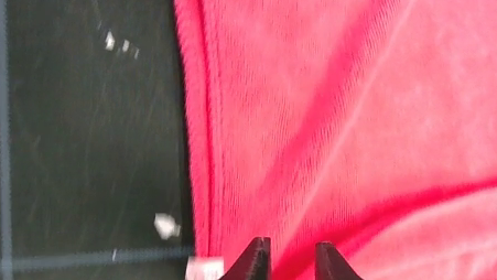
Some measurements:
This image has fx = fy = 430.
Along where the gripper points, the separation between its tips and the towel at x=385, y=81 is 11.1 centimeters.
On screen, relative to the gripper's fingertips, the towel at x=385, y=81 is higher.
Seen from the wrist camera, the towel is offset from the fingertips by 4.8 centimeters right.
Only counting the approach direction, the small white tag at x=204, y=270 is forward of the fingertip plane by 1.5 centimeters.
